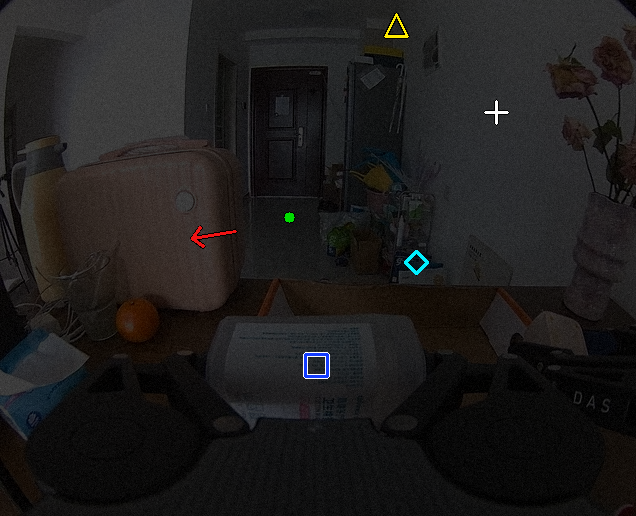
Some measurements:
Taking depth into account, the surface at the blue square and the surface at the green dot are 3.66 m apart.
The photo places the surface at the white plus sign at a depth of 1.05 m.
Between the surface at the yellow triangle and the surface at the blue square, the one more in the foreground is the surface at the blue square.
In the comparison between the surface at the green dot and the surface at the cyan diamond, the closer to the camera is the surface at the cyan diamond.
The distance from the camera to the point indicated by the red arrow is 0.36 m.
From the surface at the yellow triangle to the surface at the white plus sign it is 2.42 m.
